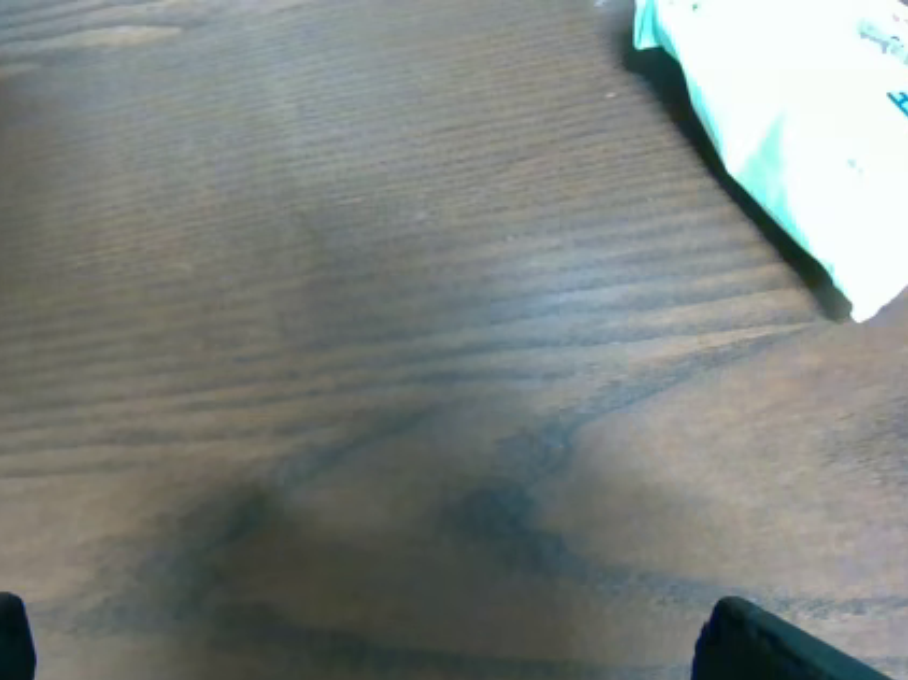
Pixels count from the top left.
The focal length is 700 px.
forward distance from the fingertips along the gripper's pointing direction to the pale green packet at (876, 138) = 0.122 m
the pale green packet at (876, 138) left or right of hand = right
